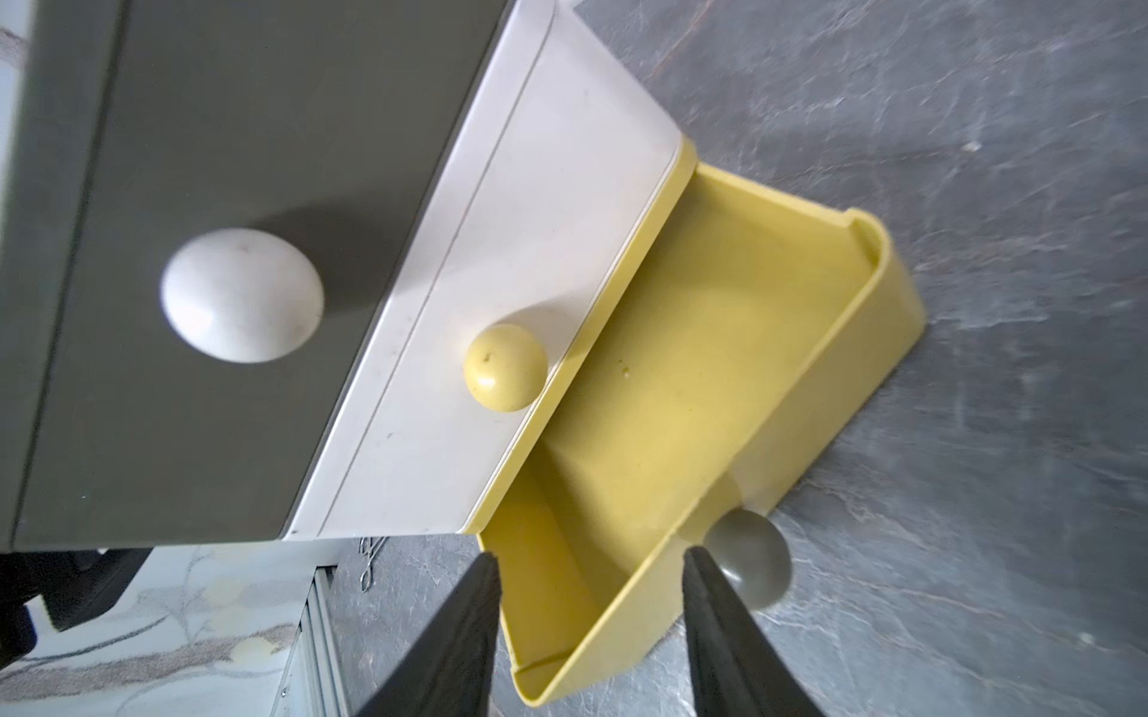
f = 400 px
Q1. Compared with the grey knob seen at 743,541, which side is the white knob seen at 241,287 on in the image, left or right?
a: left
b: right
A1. a

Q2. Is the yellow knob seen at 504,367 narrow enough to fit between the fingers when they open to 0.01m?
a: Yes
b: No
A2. b

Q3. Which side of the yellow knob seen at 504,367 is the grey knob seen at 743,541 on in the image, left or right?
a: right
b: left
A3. a

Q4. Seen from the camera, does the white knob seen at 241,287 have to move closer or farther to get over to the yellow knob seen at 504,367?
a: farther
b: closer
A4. a

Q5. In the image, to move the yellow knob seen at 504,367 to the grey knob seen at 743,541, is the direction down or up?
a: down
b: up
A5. a

